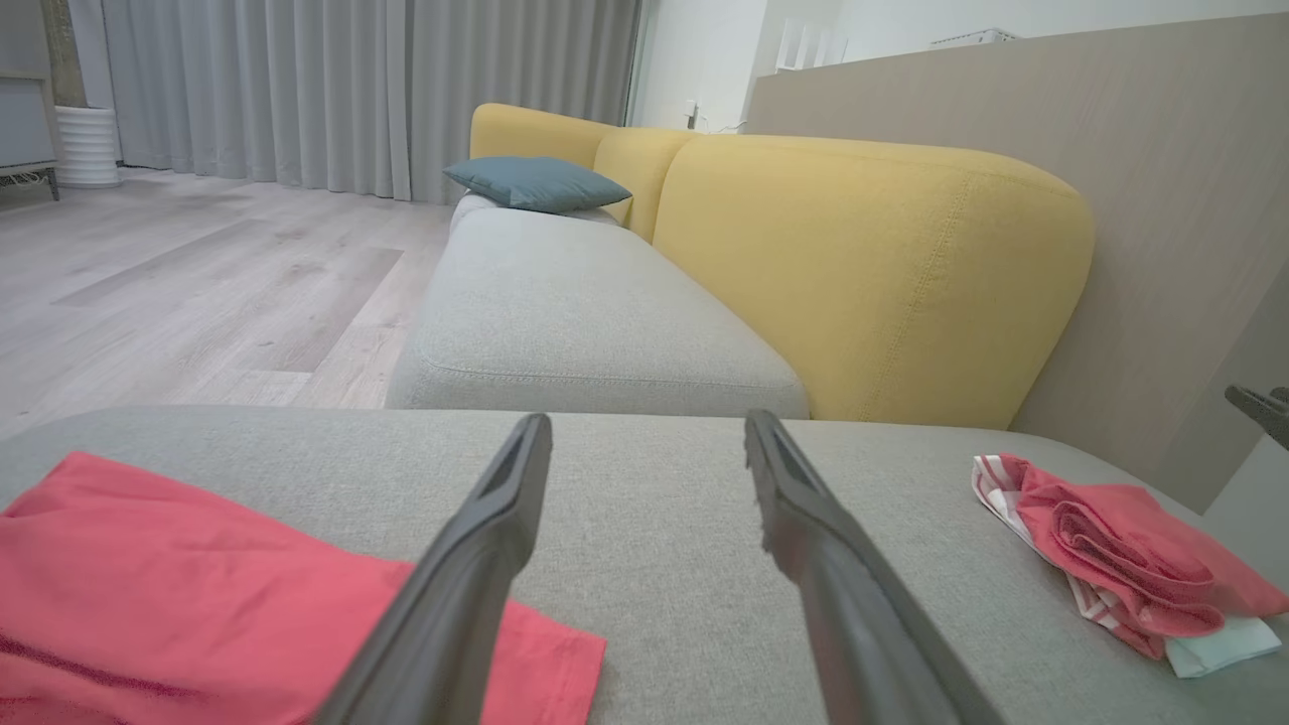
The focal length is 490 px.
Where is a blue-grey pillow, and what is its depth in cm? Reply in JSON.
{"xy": [548, 184], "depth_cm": 156.8}
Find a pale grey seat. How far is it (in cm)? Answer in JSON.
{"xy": [651, 572], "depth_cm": 27.0}
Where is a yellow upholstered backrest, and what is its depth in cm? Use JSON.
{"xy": [892, 255], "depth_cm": 63.1}
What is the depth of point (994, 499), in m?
0.39
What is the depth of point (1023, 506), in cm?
35.6
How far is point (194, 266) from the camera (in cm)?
155.4
